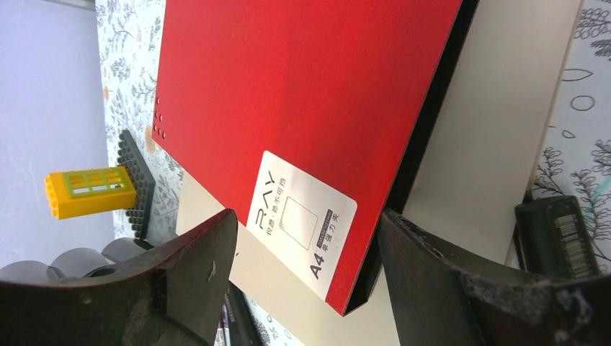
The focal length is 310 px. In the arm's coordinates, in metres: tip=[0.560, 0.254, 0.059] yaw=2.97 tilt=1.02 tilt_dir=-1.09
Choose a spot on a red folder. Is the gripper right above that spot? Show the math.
Red folder: pixel (295, 78)
Going straight down, the gripper lands at: (330, 208)
Error right in the picture ≈ -0.033 m
Error up in the picture ≈ 0.069 m
Picture right, in the arm's axes = (cos(yaw), sin(yaw)) = (cos(2.97), sin(2.97)) = (-0.985, 0.171)
Picture up, in the arm's axes = (-sin(yaw), cos(yaw)) = (-0.171, -0.985)
Move = error right × picture right + error up × picture up = -0.033 × (-0.985, 0.171) + 0.069 × (-0.171, -0.985) = (0.021, -0.074) m
Goal = tip + move = (0.560, 0.254) + (0.021, -0.074) = (0.581, 0.180) m
Distance to move = √(0.021² + (-0.074)²) = 0.077 m
Lined up (within 0.02 m)? 0.077 ≥ 0.02, so no
